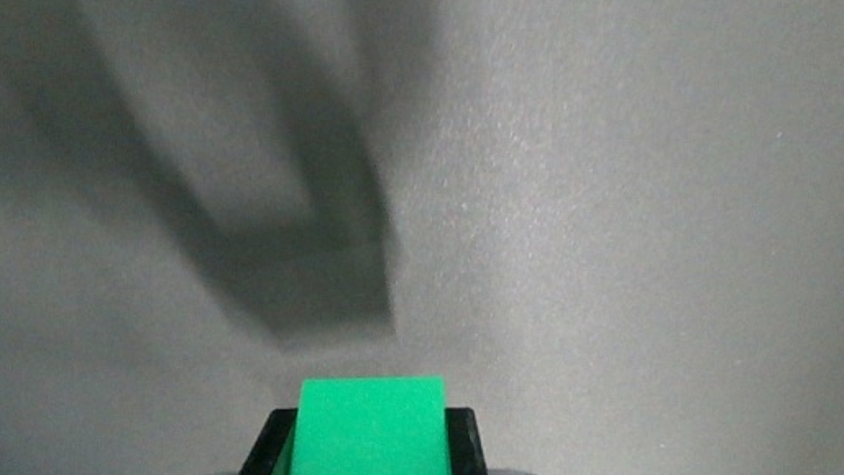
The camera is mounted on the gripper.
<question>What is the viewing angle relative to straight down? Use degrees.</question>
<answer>Roughly 38 deg</answer>
